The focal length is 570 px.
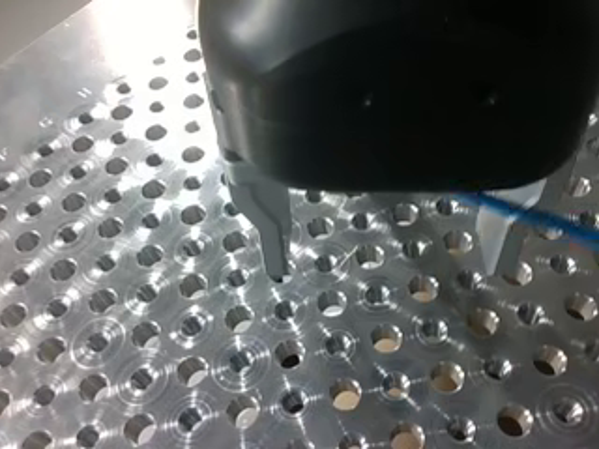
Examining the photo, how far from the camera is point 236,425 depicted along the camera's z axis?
0.512 ft

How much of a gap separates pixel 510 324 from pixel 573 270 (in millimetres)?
28

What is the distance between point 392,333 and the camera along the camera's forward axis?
16.4 centimetres

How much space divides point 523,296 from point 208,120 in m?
0.134

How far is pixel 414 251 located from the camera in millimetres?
179

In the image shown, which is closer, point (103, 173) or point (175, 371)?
point (175, 371)

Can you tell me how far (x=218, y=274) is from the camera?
185 millimetres

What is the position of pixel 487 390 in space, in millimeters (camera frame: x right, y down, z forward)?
(51, 45, 150)

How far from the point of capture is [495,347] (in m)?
0.157

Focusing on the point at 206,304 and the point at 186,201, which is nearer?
the point at 206,304

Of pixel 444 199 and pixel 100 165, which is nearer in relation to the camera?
pixel 444 199

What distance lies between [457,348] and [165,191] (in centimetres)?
11.5

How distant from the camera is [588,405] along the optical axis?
5.66 inches

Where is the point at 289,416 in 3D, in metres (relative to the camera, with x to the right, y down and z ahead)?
(-0.003, 0.053, 0.155)

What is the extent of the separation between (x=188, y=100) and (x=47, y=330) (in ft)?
0.338

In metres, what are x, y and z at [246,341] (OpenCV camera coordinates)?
(-0.016, 0.035, 0.170)

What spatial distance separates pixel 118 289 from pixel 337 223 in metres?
0.074

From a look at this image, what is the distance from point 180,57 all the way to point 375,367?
16.2cm

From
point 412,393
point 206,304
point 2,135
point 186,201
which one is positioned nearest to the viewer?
point 412,393

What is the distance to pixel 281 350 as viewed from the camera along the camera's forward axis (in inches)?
6.59

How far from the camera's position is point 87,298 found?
18.7 cm

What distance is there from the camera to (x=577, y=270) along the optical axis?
0.546ft

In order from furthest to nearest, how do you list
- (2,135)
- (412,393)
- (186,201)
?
(2,135) → (186,201) → (412,393)
